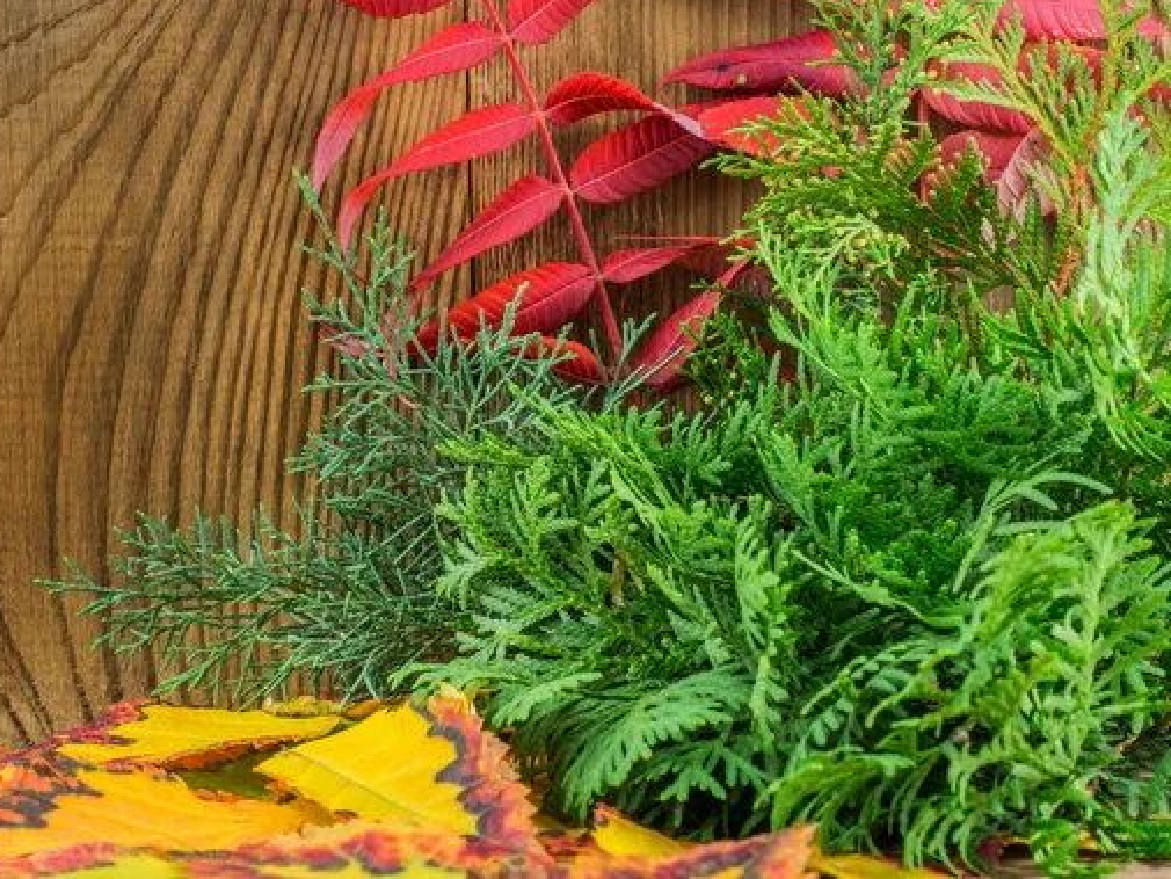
### The red leaflet @ (446, 151) is how far from the camera?
A) 107.7 cm
B) 71.2 cm
B

